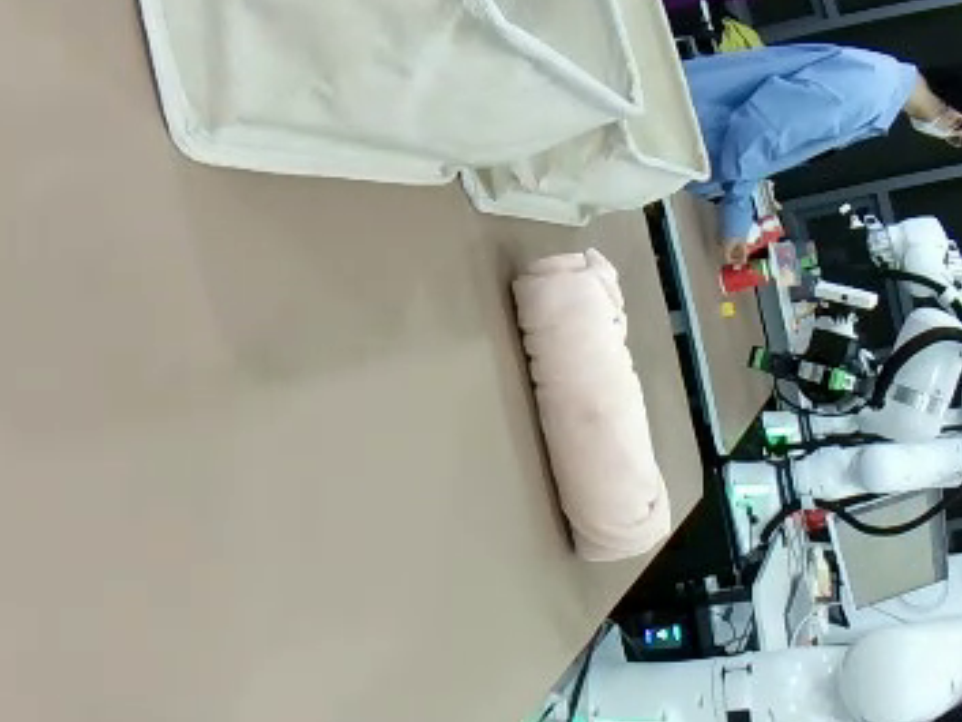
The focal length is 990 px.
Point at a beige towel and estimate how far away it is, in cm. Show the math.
Location: (595, 401)
Edge pixels: (556, 254), (626, 559)
Apparent span = √((626 - 556)² + (559 - 254)²) = 313 px
Actual span ≈ 21.6 cm
Distance = focal length · actual span / apparent span = 990 · 21.6 / 313 = 68.3 cm
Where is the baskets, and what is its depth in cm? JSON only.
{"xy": [388, 14], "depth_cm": 32.6}
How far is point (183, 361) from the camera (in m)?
0.354
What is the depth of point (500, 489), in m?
0.610
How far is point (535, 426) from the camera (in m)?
0.684
